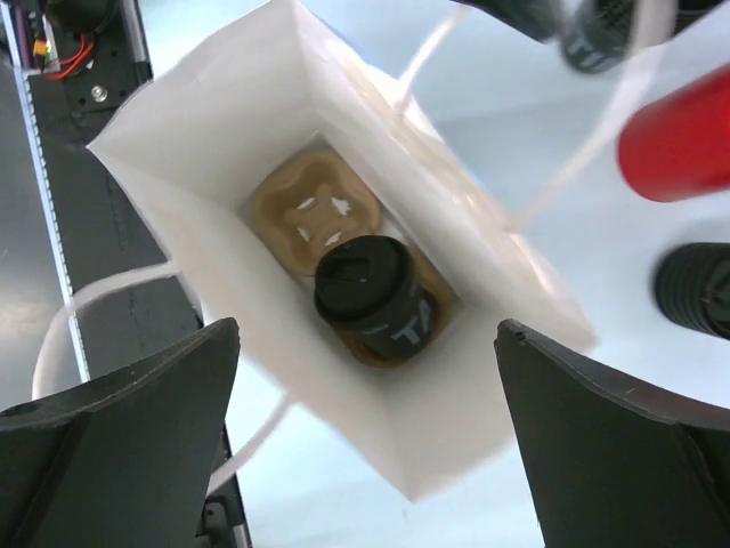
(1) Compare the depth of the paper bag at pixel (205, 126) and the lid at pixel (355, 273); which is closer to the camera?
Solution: the paper bag
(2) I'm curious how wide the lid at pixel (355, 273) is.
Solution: 8.2cm
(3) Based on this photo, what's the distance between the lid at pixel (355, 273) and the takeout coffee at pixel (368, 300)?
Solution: 2.9cm
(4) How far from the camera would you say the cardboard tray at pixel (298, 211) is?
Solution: 44.6cm
